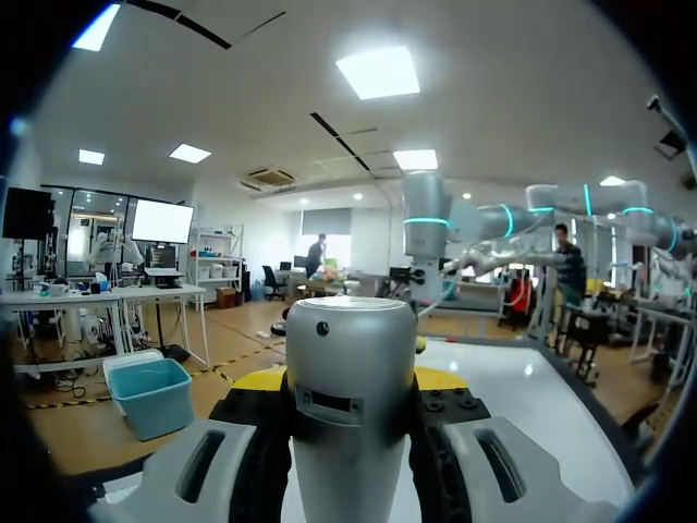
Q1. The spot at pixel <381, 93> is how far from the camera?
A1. 1.65 m

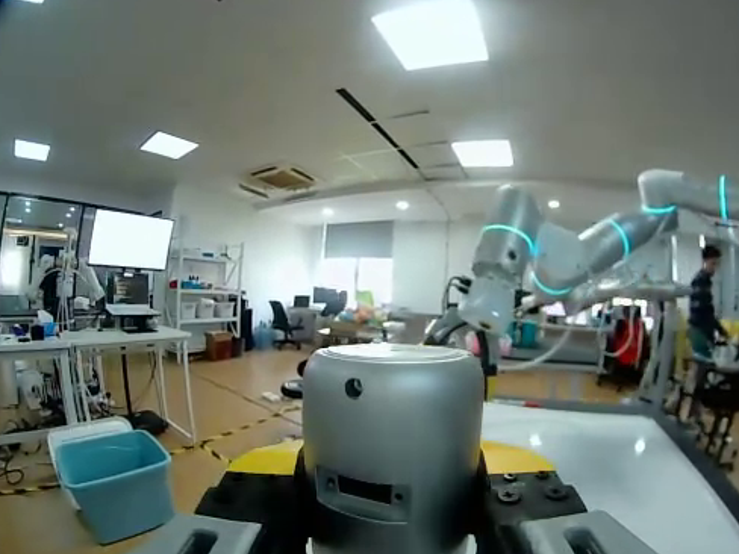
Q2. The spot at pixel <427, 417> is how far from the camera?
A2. 0.07 m

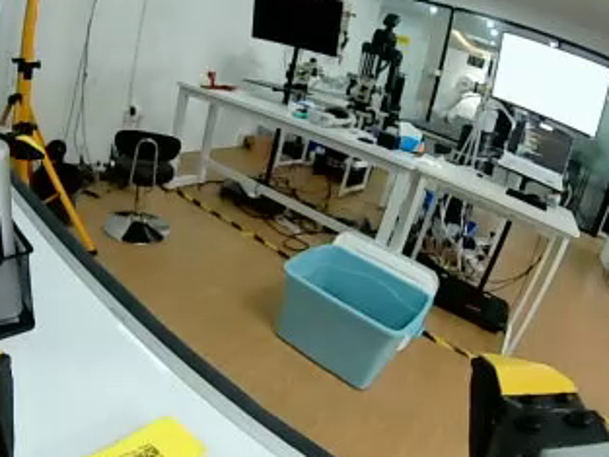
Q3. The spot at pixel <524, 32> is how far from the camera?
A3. 4.51 m

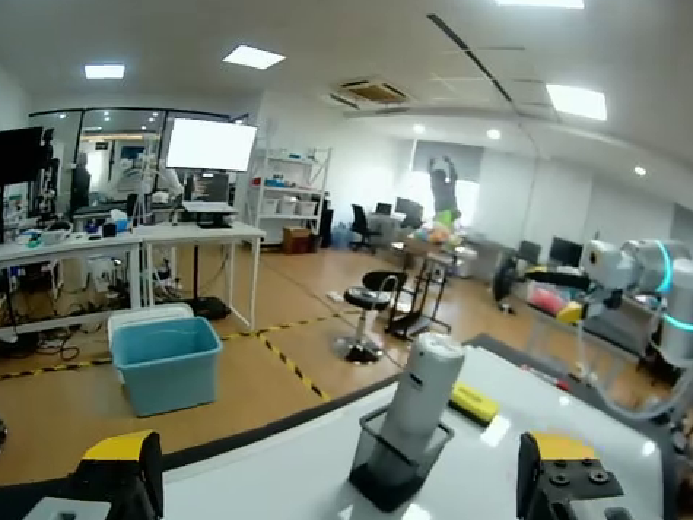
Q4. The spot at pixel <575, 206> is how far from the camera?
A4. 3.71 m

